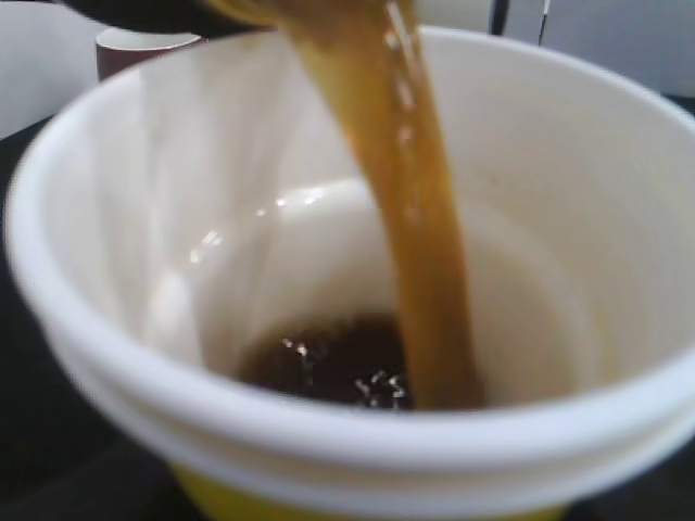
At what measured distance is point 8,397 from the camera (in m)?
0.23

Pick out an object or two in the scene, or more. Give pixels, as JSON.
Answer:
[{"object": "reddish-brown mug", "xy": [140, 49]}, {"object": "cup", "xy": [131, 358]}]

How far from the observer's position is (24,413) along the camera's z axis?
0.752 feet

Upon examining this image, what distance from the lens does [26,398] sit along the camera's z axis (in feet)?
0.77

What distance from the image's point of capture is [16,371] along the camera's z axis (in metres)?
0.25

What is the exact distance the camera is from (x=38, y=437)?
220mm

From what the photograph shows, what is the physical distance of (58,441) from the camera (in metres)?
0.22

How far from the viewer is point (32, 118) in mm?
459
